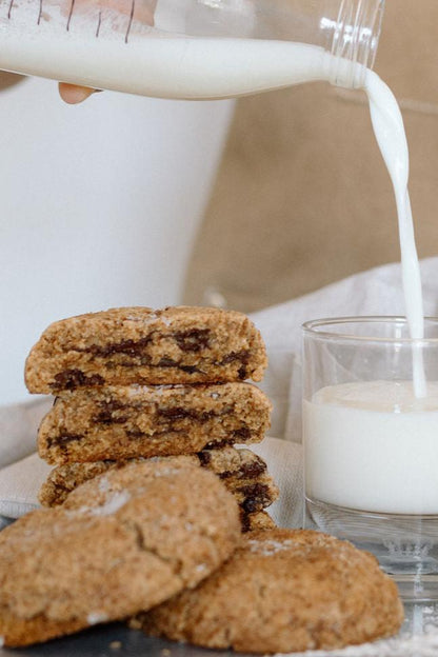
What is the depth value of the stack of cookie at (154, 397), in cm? 47.7 centimetres
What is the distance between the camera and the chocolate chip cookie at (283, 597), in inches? 15.8 inches
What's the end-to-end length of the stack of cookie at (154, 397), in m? 0.088 metres
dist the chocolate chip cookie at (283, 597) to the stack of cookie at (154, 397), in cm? 10.4 centimetres
